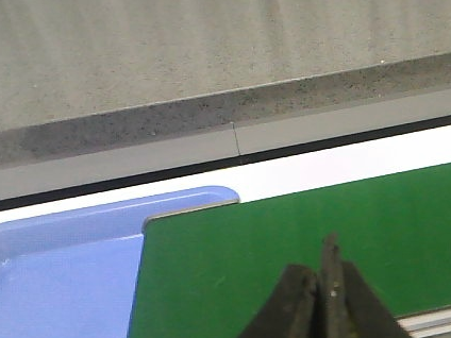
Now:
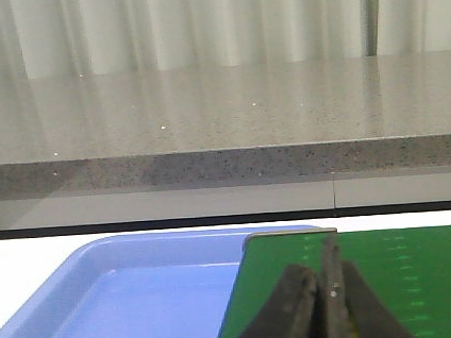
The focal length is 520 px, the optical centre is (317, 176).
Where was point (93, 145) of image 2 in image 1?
out of view
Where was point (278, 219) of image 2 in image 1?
[177, 175]
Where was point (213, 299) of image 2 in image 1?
[121, 280]
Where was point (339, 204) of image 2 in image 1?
[243, 151]
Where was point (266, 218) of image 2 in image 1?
[164, 175]
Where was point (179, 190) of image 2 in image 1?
[66, 159]
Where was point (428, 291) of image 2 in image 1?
hidden
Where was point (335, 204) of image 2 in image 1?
[239, 151]
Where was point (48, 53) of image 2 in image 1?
out of view
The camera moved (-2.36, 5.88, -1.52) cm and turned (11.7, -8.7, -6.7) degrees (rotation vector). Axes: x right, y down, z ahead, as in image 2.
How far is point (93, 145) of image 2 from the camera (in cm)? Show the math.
Same point in image 1: out of view, so can't triangulate
Estimated depth ≈ 64.6 cm
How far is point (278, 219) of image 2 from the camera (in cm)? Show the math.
Same point in image 1: (177, 175)
Lens distortion: small
Corrected for the turn = (177, 175) rotated by (-11.7, 8.7, 6.7) degrees = (252, 269)
Parallax in y = 269 - 219 = 50 px
Pixels from centre = 269 - 176 = 93 px
Depth = (focal length × move down - pixels from centre × move ahead) / parallax = (520 × 5.88 - 93 × (-1.52)) / 50 = (3057.6 - (-141.36)) / 50 = 3198.96 / 50 = 64.0 cm
